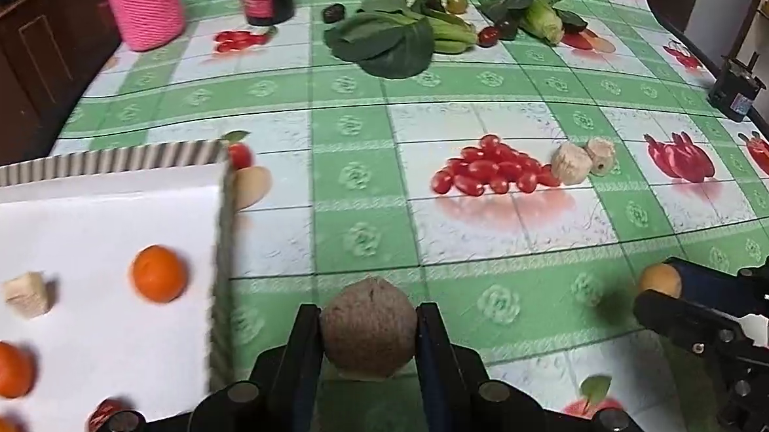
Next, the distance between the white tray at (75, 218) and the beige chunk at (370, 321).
about 232mm
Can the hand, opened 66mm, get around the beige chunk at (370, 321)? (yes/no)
yes
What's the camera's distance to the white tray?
about 223mm
